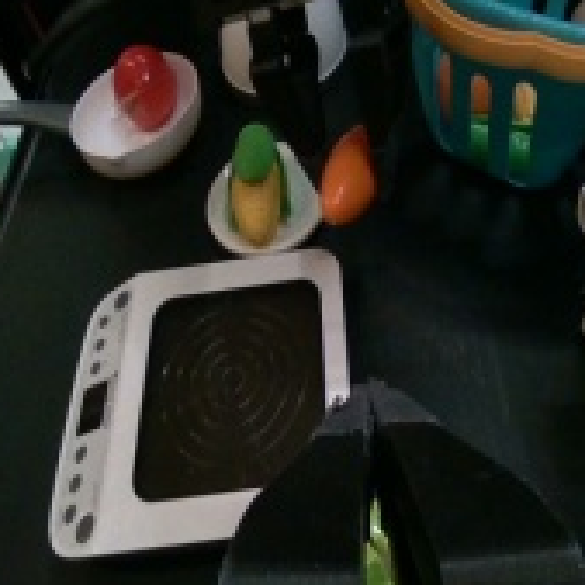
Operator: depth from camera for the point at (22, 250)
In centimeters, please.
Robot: 46.2 centimeters
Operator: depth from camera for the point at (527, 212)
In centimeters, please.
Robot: 39.1 centimeters
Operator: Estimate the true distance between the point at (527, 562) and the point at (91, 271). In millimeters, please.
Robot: 412 millimeters
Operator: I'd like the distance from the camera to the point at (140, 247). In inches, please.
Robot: 17.4 inches
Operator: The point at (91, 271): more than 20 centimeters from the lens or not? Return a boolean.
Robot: true
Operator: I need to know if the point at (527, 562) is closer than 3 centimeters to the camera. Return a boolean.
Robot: false
